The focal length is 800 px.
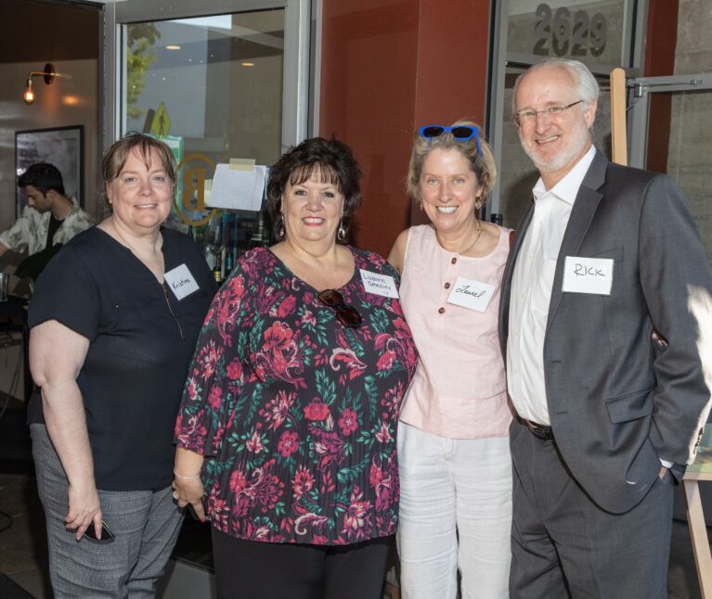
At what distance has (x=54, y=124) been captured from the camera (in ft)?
25.6

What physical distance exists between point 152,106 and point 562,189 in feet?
6.86

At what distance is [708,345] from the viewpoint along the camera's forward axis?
1899mm

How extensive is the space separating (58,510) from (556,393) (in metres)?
1.41

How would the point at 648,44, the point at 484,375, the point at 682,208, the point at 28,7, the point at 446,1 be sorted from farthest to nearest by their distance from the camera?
1. the point at 28,7
2. the point at 648,44
3. the point at 446,1
4. the point at 484,375
5. the point at 682,208

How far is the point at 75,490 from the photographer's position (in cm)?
217

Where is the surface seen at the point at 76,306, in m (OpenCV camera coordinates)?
(-0.74, 0.02, 2.13)

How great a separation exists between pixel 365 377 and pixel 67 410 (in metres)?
0.80

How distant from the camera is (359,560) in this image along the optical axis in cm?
229

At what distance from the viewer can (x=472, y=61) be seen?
3125 millimetres

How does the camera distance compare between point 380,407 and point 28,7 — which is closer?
point 380,407

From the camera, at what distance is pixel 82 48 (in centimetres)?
762

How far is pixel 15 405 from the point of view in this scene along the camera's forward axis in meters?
6.98

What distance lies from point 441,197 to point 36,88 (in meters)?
6.85

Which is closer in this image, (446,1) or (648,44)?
(446,1)

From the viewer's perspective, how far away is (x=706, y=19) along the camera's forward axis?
15.5 feet

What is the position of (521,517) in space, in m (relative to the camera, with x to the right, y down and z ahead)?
(0.46, 0.61, 2.23)

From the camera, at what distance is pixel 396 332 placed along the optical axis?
2.32 metres

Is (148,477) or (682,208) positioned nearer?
(682,208)

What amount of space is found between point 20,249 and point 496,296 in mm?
5319

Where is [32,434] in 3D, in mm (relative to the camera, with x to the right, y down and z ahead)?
(-941, 392, 2336)

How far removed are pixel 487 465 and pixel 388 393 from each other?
351 mm

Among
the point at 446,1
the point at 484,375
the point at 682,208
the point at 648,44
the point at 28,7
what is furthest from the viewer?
the point at 28,7
